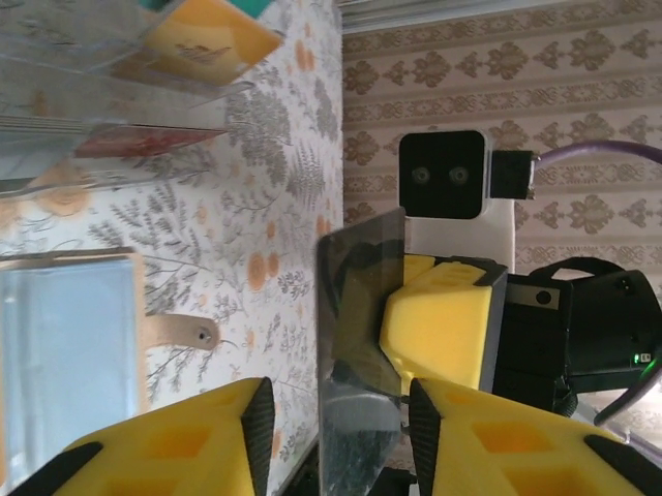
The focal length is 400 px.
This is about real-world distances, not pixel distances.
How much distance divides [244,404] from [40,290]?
6.27 inches

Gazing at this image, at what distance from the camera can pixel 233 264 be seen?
1.198ft

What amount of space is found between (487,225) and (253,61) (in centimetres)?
16.1

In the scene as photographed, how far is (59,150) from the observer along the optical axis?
155 millimetres

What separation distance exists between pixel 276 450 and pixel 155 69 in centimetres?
40.9

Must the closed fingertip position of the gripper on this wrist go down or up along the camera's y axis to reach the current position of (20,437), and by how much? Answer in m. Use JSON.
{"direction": "down", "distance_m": 0.048}

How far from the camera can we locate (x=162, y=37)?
16.7 cm

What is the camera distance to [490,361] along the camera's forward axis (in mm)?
138

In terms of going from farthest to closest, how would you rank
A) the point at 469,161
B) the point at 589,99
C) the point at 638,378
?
the point at 589,99 → the point at 638,378 → the point at 469,161

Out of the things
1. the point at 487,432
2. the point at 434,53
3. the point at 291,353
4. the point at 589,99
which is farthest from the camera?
the point at 434,53

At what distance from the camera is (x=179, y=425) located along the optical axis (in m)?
0.07

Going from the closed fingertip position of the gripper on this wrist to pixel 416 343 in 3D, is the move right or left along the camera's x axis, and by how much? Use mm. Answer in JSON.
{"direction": "right", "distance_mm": 22}

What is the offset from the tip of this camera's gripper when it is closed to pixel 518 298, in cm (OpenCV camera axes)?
(8.1, -1.2, 8.6)

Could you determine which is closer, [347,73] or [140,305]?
[140,305]

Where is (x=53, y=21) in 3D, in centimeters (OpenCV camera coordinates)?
(-10.1, -8.2, 14.4)

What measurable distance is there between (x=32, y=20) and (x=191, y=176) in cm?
16.6

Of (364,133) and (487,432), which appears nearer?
(487,432)

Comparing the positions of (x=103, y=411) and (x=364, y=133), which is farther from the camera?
(x=364, y=133)

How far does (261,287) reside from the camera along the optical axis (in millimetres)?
419

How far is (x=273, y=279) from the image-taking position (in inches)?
17.64

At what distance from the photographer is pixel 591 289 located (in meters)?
0.22

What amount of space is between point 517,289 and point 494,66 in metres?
0.68

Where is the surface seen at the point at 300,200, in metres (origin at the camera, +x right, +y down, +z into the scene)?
(-0.045, -0.062, 0.528)

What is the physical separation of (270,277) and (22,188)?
27.3 cm

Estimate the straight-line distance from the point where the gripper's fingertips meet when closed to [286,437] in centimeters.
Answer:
43.2

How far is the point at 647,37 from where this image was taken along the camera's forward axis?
0.66 meters

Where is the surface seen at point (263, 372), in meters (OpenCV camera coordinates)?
(-0.075, 0.130, 0.422)
